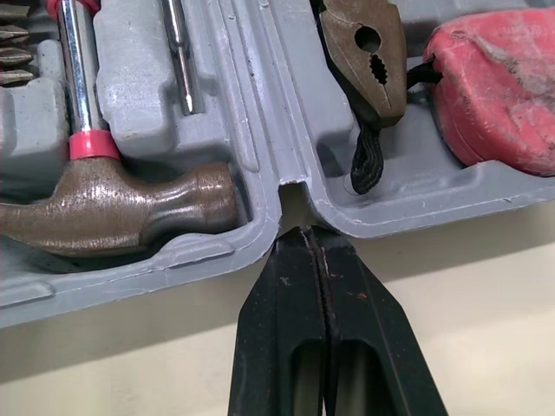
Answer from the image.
Prompt: I'd like the distance from the camera to the grey tool case seen at (131, 281).
Response: ~8.4 centimeters.

Prompt: At what distance from the camera does the hammer seen at (112, 204) appear?
Response: ~9.1 centimeters.

Prompt: Estimate how far from the lens point (506, 133) is.
Response: ~10.0 centimeters.

Prompt: I want to know how far point (20, 269) is from the camera.
Response: ~9.0 centimeters.

Prompt: From this vantage point, how far off is point (362, 78)?
Response: ~10.4 centimeters.

Prompt: How much further from the lens than point (327, 307) is point (470, 155)?
Response: ~4.6 centimeters.

